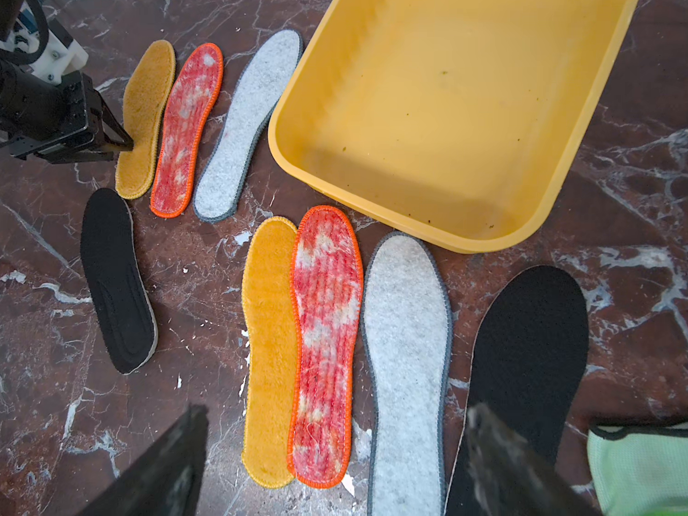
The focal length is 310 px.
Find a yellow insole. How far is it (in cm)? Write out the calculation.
Position in the image: (148, 89)
Edges: (126, 198), (158, 40)
Span in the image = √((158 - 126)² + (198 - 40)²) = 161 px
True span ≈ 23.8 cm
Depth = focal length × true span / span in the image = 310 × 23.8 / 161 = 45.8 cm
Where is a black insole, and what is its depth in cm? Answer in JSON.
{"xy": [531, 346], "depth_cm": 25.9}
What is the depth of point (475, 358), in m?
0.27
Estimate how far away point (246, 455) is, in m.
0.29
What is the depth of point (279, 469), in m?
0.28
